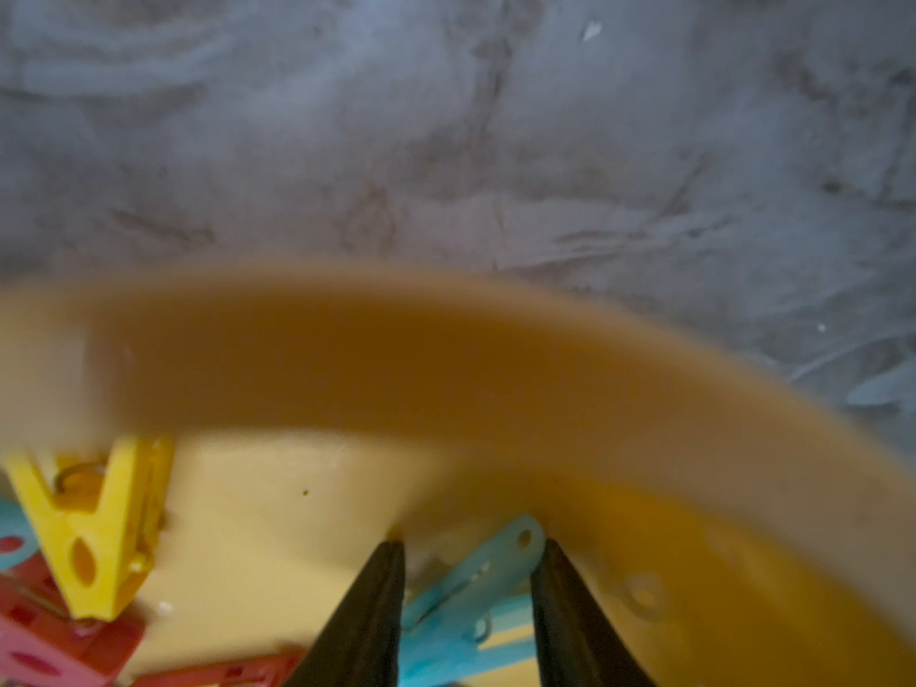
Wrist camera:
Operator: What is the distance between the camera and the yellow clothespin near (97, 516)?
Robot: around 7.7 cm
Operator: I need to point straight at the yellow clothespin near (97, 516). How much left/right, how much up/down?
Robot: left 7.5 cm / up 2.4 cm
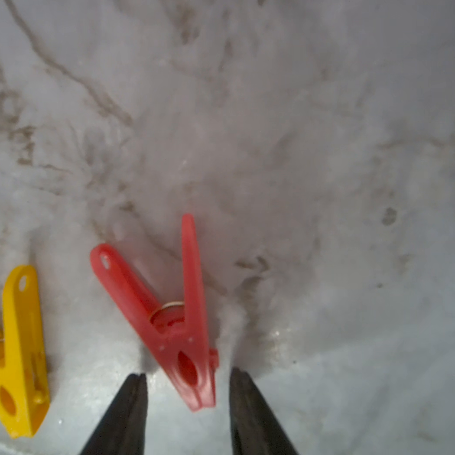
Operator: What is the distance between the camera and the red clothespin near (185, 361)?
Robot: around 8.7 cm
Operator: I need to point straight at the red clothespin near (185, 361). How much left/right, how much up/down?
Robot: left 0.2 cm / up 1.4 cm
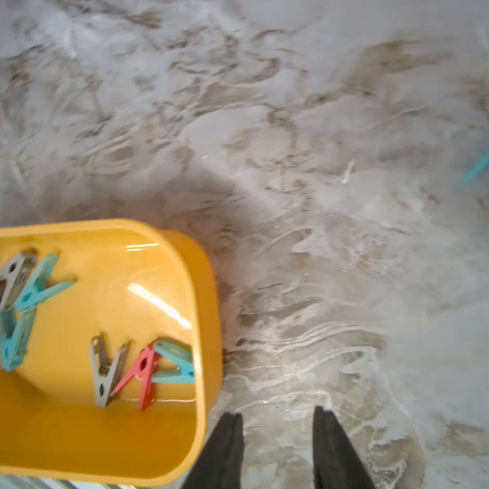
Operator: What is the distance between the camera and the shallow yellow plastic storage box near (22, 421)?
Robot: around 27.9 cm
